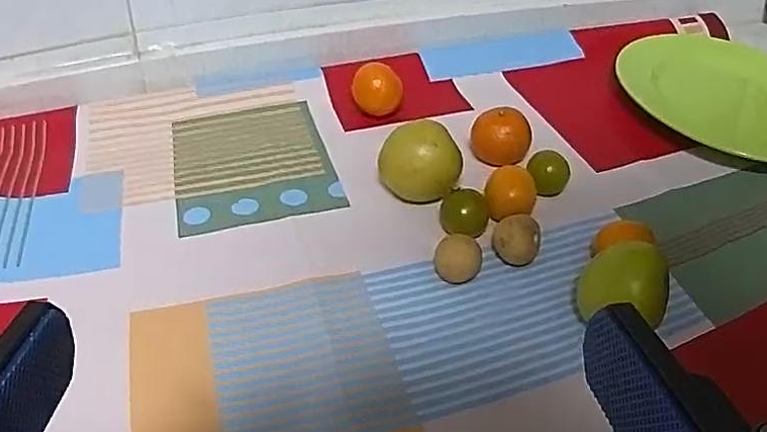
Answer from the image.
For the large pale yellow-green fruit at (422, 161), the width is 5 centimetres.
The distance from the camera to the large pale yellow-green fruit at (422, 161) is 36 centimetres.
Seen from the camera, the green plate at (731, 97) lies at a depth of 47 centimetres.
